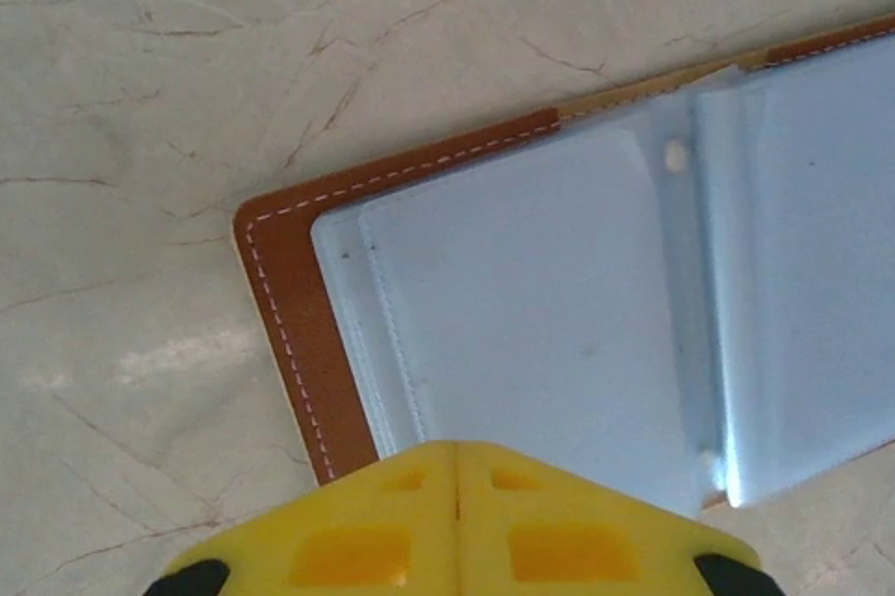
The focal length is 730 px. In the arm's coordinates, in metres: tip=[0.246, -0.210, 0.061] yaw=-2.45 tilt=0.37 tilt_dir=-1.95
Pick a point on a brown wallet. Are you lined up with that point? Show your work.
Brown wallet: pixel (273, 221)
Where the gripper would land: (389, 357)
Error right in the image ≈ -0.017 m
Error up in the image ≈ 0.025 m
Image right, in the arm's axes = (cos(yaw), sin(yaw)) = (cos(-2.45), sin(-2.45)) = (-0.770, -0.638)
Image up, in the arm's axes = (-sin(yaw), cos(yaw)) = (0.638, -0.770)
Move = error right × image right + error up × image up = -0.017 × (-0.770, -0.638) + 0.025 × (0.638, -0.770) = (0.029, -0.008) m
Target = tip + move = (0.246, -0.210) + (0.029, -0.008) = (0.275, -0.218) m
Length of the move = √(0.029² + (-0.008)²) = 0.030 m
Lined up (within 0.02 m)? 0.030 ≥ 0.02, so no
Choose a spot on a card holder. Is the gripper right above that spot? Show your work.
Card holder: pixel (719, 285)
Where the gripper would land: (389, 357)
Error right in the image ≈ 0.065 m
Error up in the image ≈ 0.005 m
Image right, in the arm's axes = (cos(yaw), sin(yaw)) = (cos(-2.45), sin(-2.45)) = (-0.770, -0.638)
Image up, in the arm's axes = (-sin(yaw), cos(yaw)) = (0.638, -0.770)
Move = error right × image right + error up × image up = 0.065 × (-0.770, -0.638) + 0.005 × (0.638, -0.770) = (-0.047, -0.045) m
Target = tip + move = (0.246, -0.210) + (-0.047, -0.045) = (0.199, -0.255) m
Length of the move = √((-0.047)² + (-0.045)²) = 0.065 m
Lined up (within 0.02 m)? 0.065 ≥ 0.02, so no
